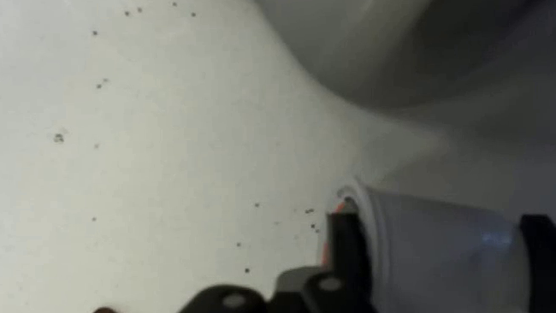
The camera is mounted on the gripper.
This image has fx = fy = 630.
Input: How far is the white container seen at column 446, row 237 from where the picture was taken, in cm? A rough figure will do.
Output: 15 centimetres
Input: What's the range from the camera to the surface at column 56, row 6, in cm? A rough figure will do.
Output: 19 centimetres
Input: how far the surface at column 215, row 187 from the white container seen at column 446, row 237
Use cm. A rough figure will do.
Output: 7 centimetres
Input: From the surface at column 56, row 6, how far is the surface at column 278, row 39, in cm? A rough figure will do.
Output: 6 centimetres
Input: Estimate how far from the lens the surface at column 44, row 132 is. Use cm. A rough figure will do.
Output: 18 centimetres
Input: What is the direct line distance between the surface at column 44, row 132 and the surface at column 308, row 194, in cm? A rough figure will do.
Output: 8 centimetres
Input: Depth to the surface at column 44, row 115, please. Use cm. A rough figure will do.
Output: 18 centimetres
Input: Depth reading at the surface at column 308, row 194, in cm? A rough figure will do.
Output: 19 centimetres
